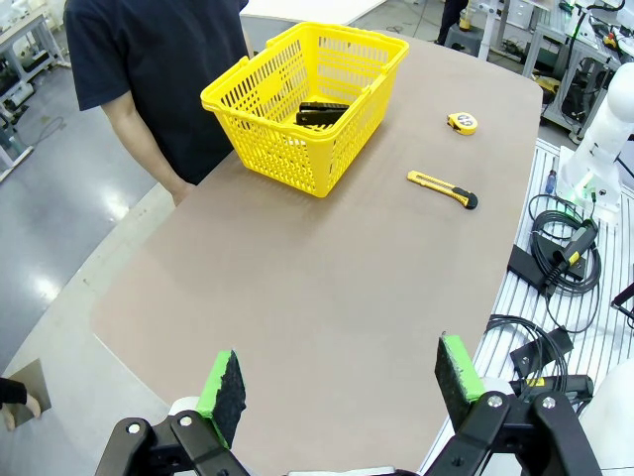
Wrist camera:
Query: For the log: distance between the black stapler at column 322, row 113 and the basket at column 296, row 98? Answer in a sentence.
Result: Measured in 3D, the distance from the black stapler at column 322, row 113 to the basket at column 296, row 98 is 79mm.
Query: distance camera point column 115, row 339
Answer in a sentence.
Result: The distance from the camera to point column 115, row 339 is 527mm.
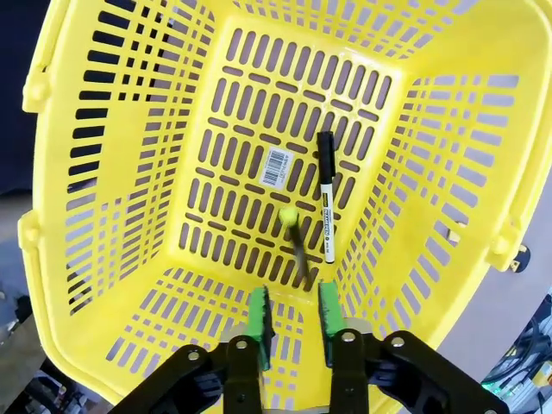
Query: For the log: distance between point column 473, row 240 and the white marker at column 327, row 203? Answer in a sentence.
Result: Measured in 3D, the distance from point column 473, row 240 to the white marker at column 327, row 203 is 173mm.
Query: distance camera the blurred black pen at column 299, row 250
Answer in a sentence.
Result: The distance from the camera to the blurred black pen at column 299, row 250 is 330mm.
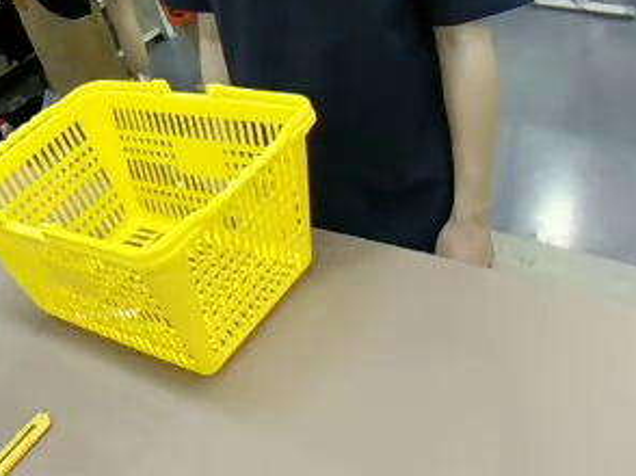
Query: For the log: distance between point column 148, row 180 and point column 321, row 169? Answer in a sentence.
Result: Measured in 3D, the distance from point column 148, row 180 to point column 321, row 169 is 213mm.
Query: distance camera point column 141, row 221
Answer in a sentence.
Result: The distance from the camera to point column 141, row 221 is 975mm.
